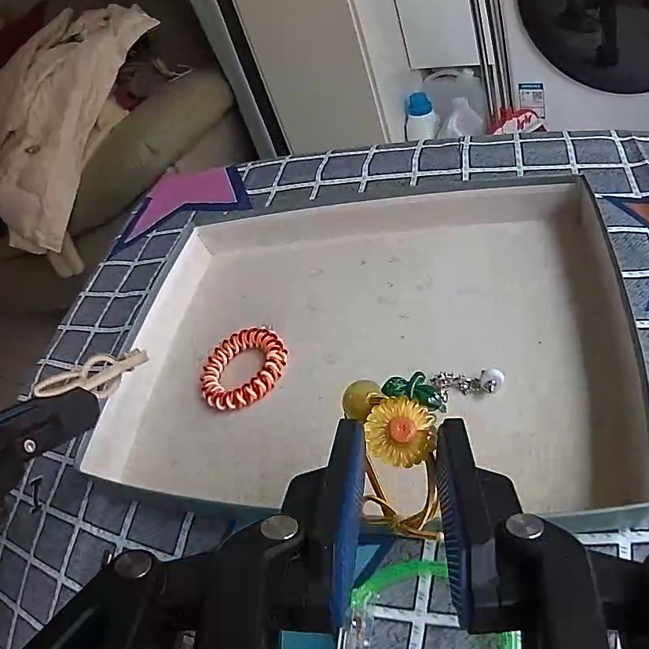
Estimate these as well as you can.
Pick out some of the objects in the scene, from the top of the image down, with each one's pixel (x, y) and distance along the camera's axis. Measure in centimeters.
- blue-capped bottle: [422, 122], 116.0 cm
- orange coil hair tie: [274, 350], 27.4 cm

